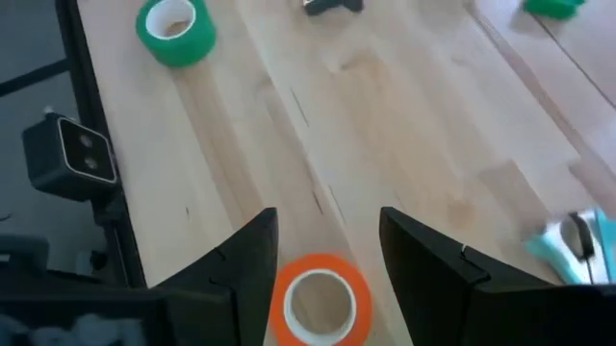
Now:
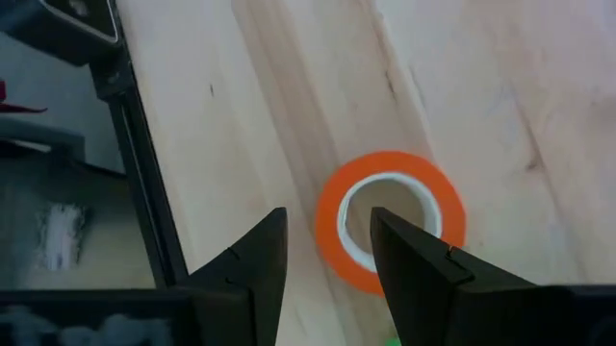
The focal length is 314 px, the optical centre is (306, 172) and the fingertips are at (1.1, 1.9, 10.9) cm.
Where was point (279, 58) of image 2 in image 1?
[238, 186]
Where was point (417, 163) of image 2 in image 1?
[339, 263]
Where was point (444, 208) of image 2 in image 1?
[357, 297]
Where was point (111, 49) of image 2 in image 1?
[109, 188]
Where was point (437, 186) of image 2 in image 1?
[353, 279]
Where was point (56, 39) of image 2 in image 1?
[71, 187]
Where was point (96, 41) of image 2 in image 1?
[100, 184]
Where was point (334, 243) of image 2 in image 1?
[283, 325]
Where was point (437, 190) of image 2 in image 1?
[353, 284]
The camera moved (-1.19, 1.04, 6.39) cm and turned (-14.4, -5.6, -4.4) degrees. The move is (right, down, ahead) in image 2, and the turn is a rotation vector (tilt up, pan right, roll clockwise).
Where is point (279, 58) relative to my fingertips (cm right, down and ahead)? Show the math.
In image 1: (238, 186)
Lens distortion: small
Without the rotation = (238, 186) rotated by (14.4, 5.6, 4.4) degrees = (271, 102)
Disparity in y = 102 - 58 = 44 px
Pixels from centre = 102 - 172 = -70 px
Depth = (focal length * move down - pixels from centre * move ahead) / disparity = (314 * 1.04 - (-70) * 6.39) / 44 = (326.56 - (-447.3)) / 44 = 773.86 / 44 = 17.6 cm
Right of the camera = (x - centre x) * depth / focal length = (279 - 306) * 17.6 / 314 = -1.5 cm
Down from the camera = (y - centre y) * depth / focal length = (58 - 172) * 17.6 / 314 = -6.4 cm
Offset = (right, down, depth) - fingertips = (-1.5, -6.4, 17.6) - (1.1, 1.9, 10.9) = (-2.6, -8.3, 6.7) cm
Would closing now pinch that exact spot? no
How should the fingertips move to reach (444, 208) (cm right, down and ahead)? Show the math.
In image 1: (357, 297)
Lens distortion: small
Without the rotation = (357, 297) rotated by (14.4, 5.6, 4.4) degrees = (378, 218)
Disparity in x = 378 - 444 = -66 px
Pixels from centre = 378 - 306 = 72 px
Depth = (focal length * move right - pixels from centre * move ahead) / disparity = (314 * (-1.19) - 72 * 6.39) / (-66) = (-373.66 - 460.08) / (-66) = -833.74 / (-66) = 12.6 cm
Right of the camera = (x - centre x) * depth / focal length = (444 - 306) * 12.6 / 314 = 5.5 cm
Down from the camera = (y - centre y) * depth / focal length = (208 - 172) * 12.6 / 314 = 1.4 cm
Offset = (right, down, depth) - fingertips = (5.5, 1.4, 12.6) - (1.1, 1.9, 10.9) = (4.4, -0.5, 1.7) cm
Would closing now pinch that exact spot? no
